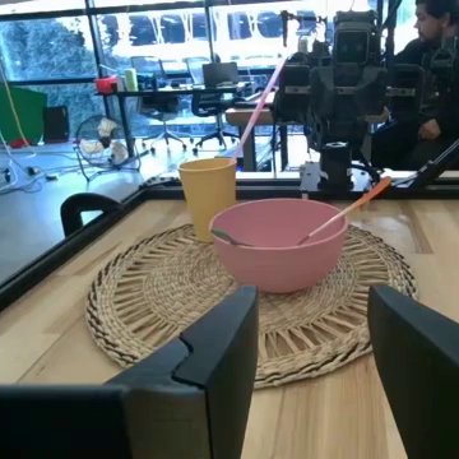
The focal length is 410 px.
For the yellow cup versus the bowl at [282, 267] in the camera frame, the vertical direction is up.
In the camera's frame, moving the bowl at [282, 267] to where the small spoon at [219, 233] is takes 7 centimetres to the left, 3 centimetres up and 5 centimetres forward.
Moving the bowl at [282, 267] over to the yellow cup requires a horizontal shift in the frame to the left.
